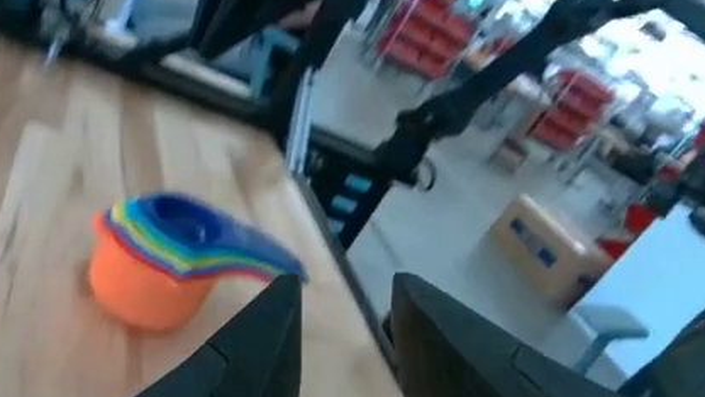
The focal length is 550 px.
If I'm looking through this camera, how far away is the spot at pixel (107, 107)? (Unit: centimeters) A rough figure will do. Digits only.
59
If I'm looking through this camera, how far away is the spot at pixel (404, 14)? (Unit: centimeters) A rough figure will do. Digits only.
474
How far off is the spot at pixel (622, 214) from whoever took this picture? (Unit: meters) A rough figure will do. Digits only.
4.68
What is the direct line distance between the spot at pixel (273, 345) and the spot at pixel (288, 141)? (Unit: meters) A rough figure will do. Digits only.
0.70
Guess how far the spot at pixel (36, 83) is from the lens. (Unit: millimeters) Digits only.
549
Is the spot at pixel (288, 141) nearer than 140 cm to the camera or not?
yes
